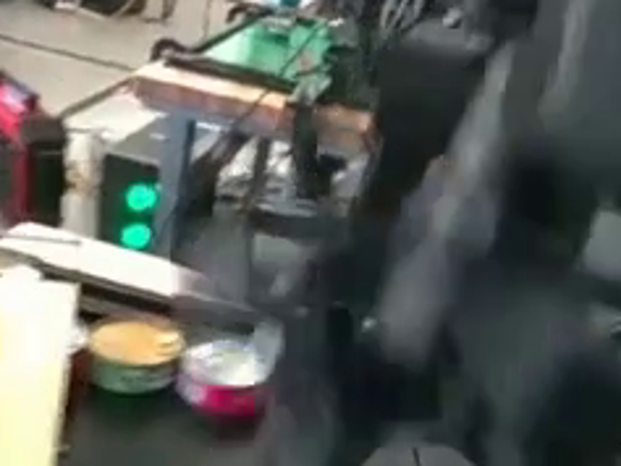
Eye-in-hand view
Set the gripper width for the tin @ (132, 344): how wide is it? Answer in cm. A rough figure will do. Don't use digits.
Eight centimetres.
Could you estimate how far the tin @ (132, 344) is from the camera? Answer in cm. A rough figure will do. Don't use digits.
Seventy-eight centimetres.
